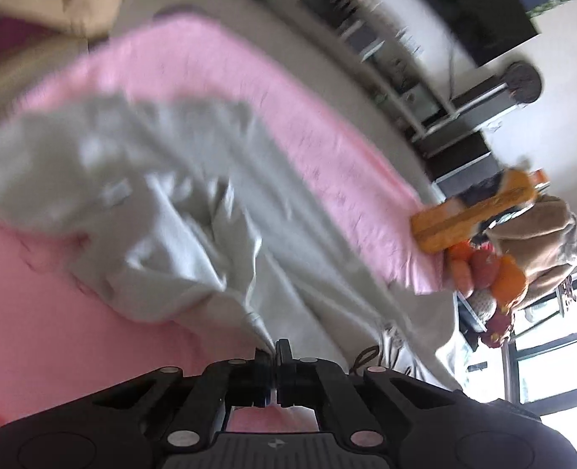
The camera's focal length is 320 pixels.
- Depth difference? point column 513, row 246 vs. point column 139, row 111. Reply in plain English.
- Just about 111.3 cm.
- Ranking point column 471, row 130 and the pink cloth located at column 21, row 333 by distance from the camera, which comes out farther? Reply in plain English.
- Point column 471, row 130, I'd say.
- what is distance between the pink cloth located at column 21, row 333 and the bottle located at column 473, row 218
Reply in plain English.
- It's about 60.9 cm.
- I'd like the distance from the camera to the crumpled white garment located at column 156, row 211. Reply in plain English.
- Maybe 17.7 cm.
